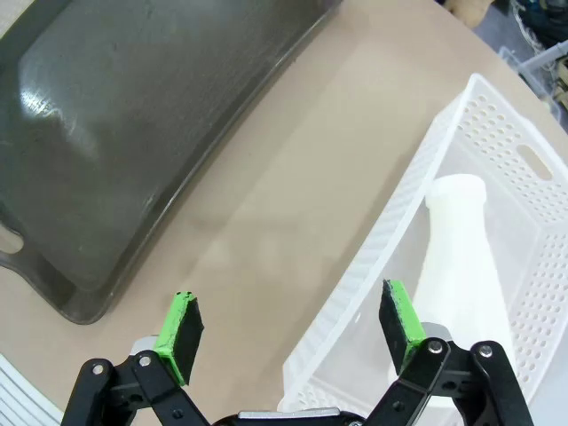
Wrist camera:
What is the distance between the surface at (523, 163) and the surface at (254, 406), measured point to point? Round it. 33 centimetres
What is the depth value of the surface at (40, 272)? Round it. 20 centimetres
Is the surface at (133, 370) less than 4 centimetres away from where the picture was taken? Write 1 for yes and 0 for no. 0
